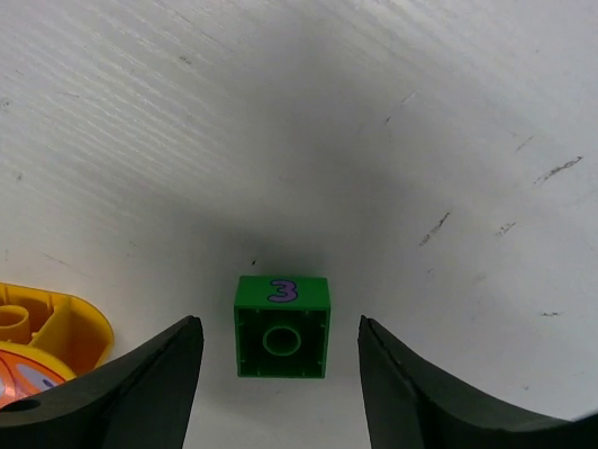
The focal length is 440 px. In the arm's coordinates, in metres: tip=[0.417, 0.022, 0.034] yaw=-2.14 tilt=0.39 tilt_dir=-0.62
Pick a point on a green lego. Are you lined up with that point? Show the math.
Green lego: at (281, 312)
Going straight down, the gripper lands at: (279, 323)
Offset right in the image ≈ 0.000 m
Offset up in the image ≈ 0.004 m
Image right, in the arm's axes = (cos(yaw), sin(yaw)) = (cos(-2.14), sin(-2.14)) = (-0.539, -0.842)
Image up, in the arm's axes = (-sin(yaw), cos(yaw)) = (0.842, -0.539)
Move = offset right × image right + offset up × image up = 0.000 × (-0.539, -0.842) + 0.004 × (0.842, -0.539) = (0.003, -0.002) m
Goal = tip + move = (0.417, 0.022) + (0.003, -0.002) = (0.420, 0.020) m
Length of the move = √(0.003² + (-0.002)²) = 0.004 m
Lined up (within 0.02 m)? 0.004 < 0.02, so yes
